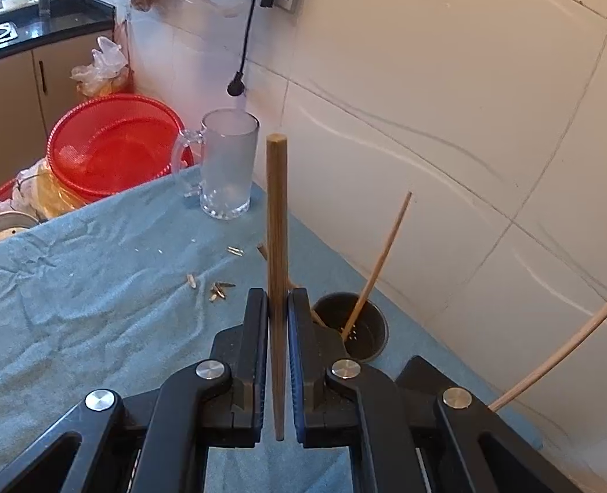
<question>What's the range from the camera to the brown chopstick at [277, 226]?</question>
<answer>about 104 mm</answer>
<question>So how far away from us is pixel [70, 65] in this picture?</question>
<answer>about 999 mm</answer>
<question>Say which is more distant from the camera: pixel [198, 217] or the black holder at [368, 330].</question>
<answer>pixel [198, 217]</answer>
